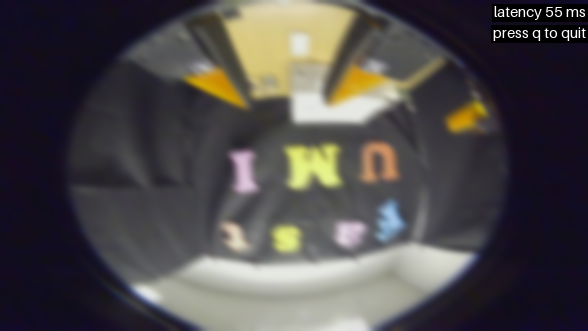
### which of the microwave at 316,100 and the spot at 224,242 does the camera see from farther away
the spot at 224,242

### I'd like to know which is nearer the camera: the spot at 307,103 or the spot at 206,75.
the spot at 206,75

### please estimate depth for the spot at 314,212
96.0 centimetres

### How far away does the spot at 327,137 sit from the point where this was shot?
98.1 centimetres

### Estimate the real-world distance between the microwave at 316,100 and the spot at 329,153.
51.5 centimetres

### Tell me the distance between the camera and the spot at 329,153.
98.0 centimetres

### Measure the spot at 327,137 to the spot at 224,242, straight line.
123.9 centimetres

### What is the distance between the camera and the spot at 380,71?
6.2 centimetres

